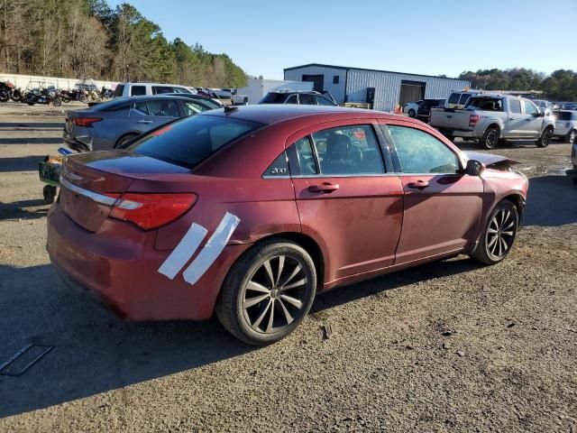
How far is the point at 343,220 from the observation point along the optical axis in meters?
3.53

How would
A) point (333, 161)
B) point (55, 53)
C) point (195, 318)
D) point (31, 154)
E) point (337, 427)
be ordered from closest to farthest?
point (337, 427), point (195, 318), point (333, 161), point (31, 154), point (55, 53)

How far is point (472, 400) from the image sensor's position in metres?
2.85

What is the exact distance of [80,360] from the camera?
3031 millimetres

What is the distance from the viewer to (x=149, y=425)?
8.20ft

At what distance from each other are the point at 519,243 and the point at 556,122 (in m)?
19.5

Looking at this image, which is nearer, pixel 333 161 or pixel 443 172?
pixel 333 161

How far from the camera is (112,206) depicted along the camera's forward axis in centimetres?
284

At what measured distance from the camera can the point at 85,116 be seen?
29.6 ft

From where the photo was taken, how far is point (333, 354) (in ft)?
10.8

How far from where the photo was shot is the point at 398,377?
3.05 meters

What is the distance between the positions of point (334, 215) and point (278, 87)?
38526 millimetres

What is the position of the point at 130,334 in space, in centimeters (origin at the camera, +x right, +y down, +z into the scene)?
(-116, 86, 339)

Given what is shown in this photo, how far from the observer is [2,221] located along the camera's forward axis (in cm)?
582

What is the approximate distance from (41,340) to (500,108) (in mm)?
18103

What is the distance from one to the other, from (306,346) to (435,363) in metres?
0.90

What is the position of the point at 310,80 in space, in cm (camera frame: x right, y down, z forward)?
(252, -1547, 5278)

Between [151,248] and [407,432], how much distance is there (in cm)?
180

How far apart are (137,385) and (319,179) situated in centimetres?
184

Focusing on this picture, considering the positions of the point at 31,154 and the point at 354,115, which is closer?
the point at 354,115

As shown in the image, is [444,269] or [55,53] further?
[55,53]

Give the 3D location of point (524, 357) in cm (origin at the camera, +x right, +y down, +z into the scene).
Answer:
(172, 103, 338)

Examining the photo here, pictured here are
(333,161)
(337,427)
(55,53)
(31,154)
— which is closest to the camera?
(337,427)
